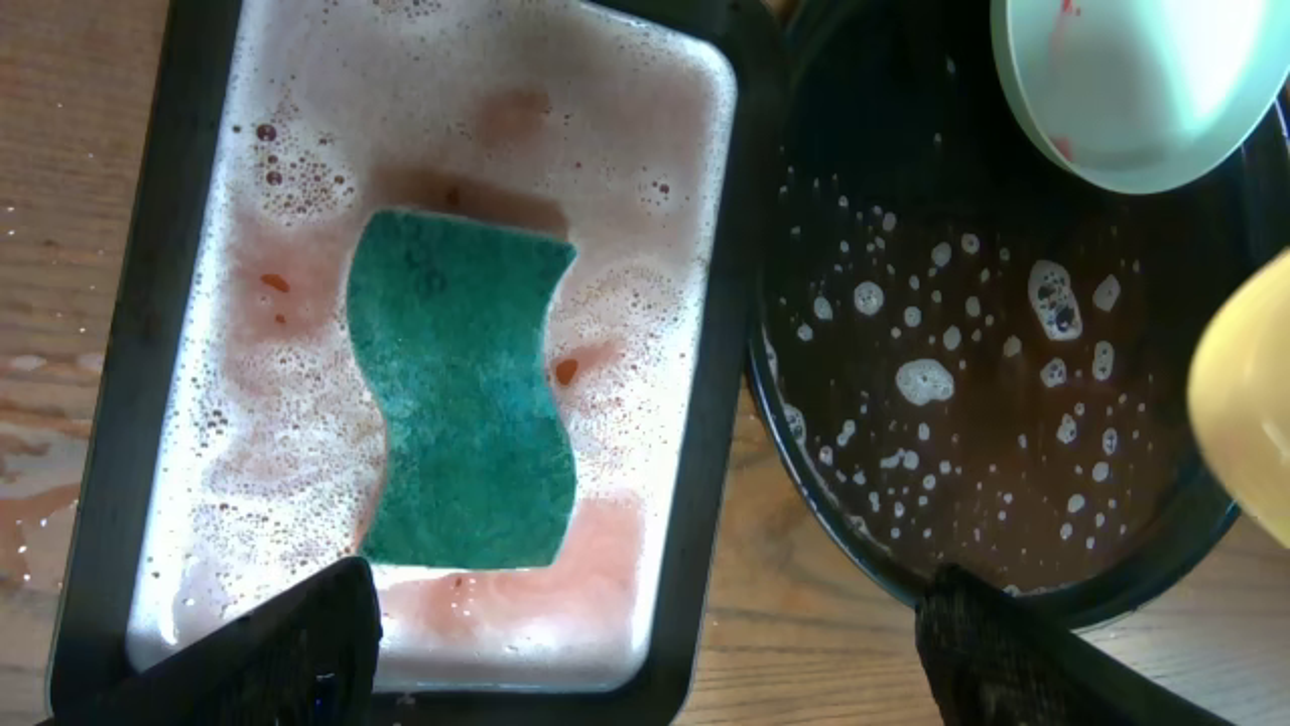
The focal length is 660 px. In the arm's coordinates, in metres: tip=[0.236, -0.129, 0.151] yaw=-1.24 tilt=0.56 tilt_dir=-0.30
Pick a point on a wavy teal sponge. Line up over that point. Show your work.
Wavy teal sponge: at (464, 394)
Where the gripper would land: (508, 456)
Error right in the image ~ -0.015 m
Error up in the image ~ 0.022 m
Image right, in the arm's axes = (cos(yaw), sin(yaw)) = (cos(-1.24), sin(-1.24)) = (0.325, -0.946)
Image up, in the arm's axes = (-sin(yaw), cos(yaw)) = (0.946, 0.325)
Move = error right * image right + error up * image up = -0.015 * (0.325, -0.946) + 0.022 * (0.946, 0.325) = (0.016, 0.021) m
Goal = tip + move = (0.236, -0.129) + (0.016, 0.021) = (0.252, -0.108) m
Distance to move = sqrt(0.016**2 + 0.021**2) = 0.026 m
Lined up to begin with (within 0.02 m)? 0.026 >= 0.02, so no
